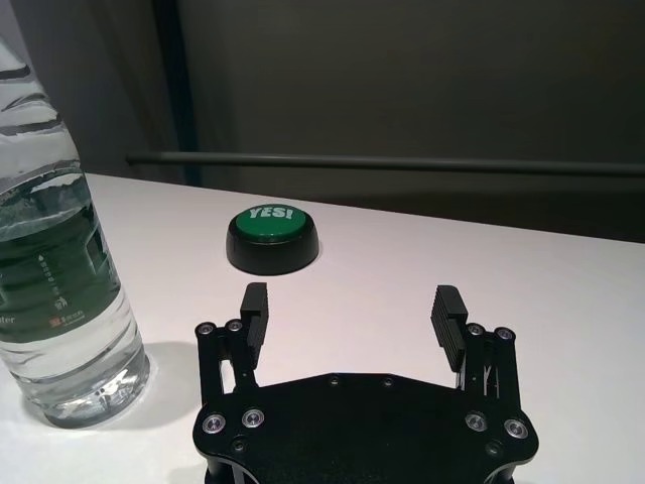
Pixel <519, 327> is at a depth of 29.8 cm.
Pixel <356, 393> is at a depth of 10.9 cm.
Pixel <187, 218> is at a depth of 45.5 cm.
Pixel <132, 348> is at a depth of 23.2 cm.
